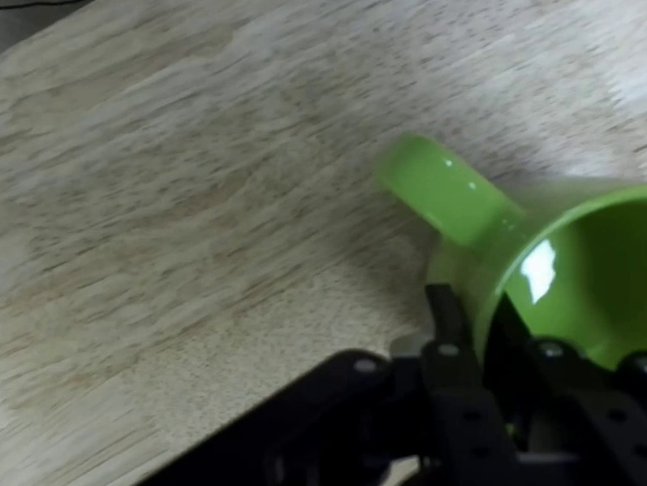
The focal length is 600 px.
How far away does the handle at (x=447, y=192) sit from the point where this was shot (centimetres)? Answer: 17.3 centimetres, roughly.
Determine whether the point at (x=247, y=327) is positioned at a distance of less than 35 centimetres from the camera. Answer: Yes.
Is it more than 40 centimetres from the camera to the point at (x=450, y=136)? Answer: No.
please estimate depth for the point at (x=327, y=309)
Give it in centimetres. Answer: Maybe 24.7 centimetres.
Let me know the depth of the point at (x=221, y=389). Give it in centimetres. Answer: It's roughly 25.5 centimetres from the lens.
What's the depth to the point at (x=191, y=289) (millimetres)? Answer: About 253 millimetres from the camera.
